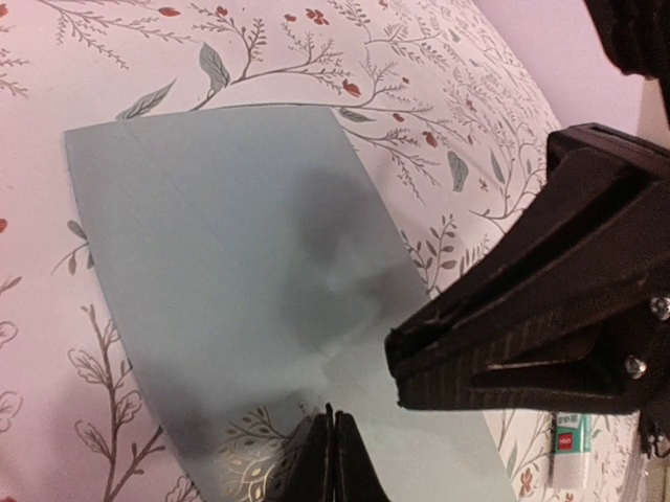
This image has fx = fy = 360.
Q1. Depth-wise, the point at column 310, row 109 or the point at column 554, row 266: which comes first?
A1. point at column 554, row 266

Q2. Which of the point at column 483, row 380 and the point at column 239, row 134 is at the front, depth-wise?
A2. point at column 483, row 380

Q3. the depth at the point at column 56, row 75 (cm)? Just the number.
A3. 8.6

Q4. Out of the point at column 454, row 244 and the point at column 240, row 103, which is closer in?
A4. point at column 240, row 103

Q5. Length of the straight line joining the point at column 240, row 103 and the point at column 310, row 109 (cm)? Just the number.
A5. 3.3

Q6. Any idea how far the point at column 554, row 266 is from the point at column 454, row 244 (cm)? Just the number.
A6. 10.7

